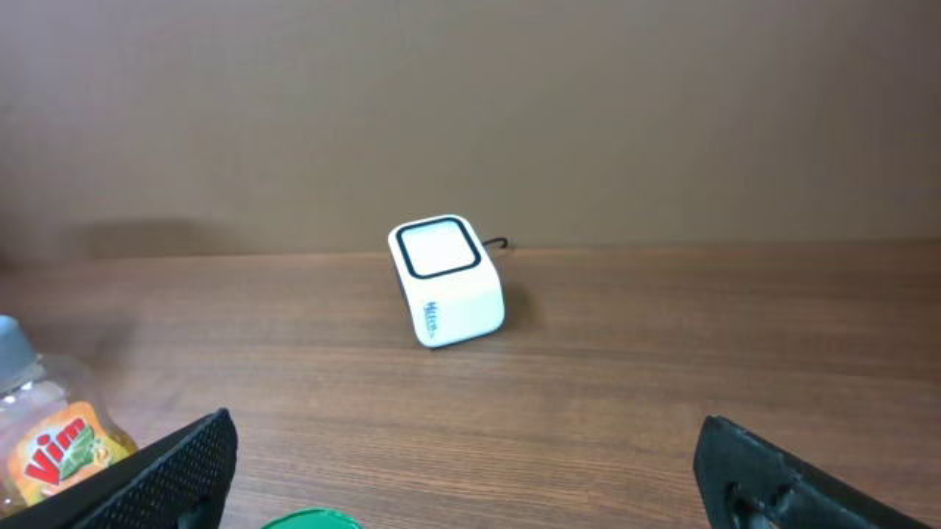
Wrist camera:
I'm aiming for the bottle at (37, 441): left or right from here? left
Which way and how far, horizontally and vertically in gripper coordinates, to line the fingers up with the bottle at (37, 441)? 222 mm left and 114 mm down
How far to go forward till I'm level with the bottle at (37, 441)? 110 mm
